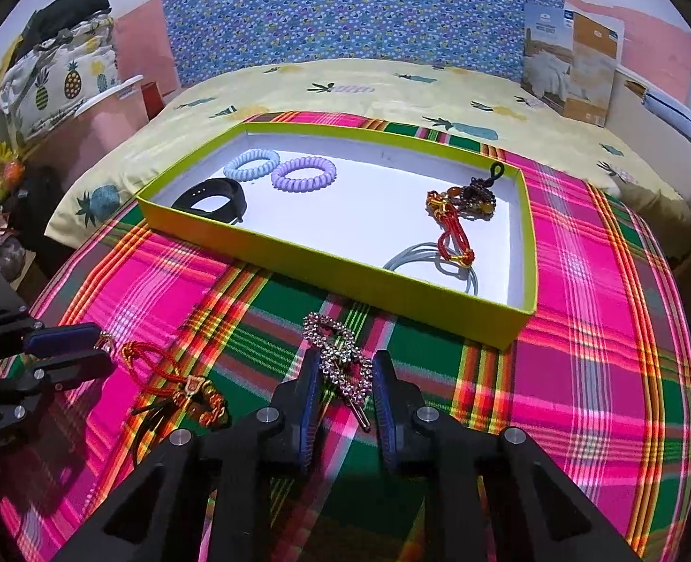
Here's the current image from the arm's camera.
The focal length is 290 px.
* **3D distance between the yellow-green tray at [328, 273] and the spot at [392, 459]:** 3.7 inches
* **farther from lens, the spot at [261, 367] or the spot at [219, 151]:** The spot at [219, 151]
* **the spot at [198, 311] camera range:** 5.9 inches
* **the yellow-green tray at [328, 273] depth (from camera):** 5.5 inches
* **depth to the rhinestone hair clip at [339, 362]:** 4.9 inches
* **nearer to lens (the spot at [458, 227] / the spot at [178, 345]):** The spot at [178, 345]
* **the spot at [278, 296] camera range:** 6.1 inches
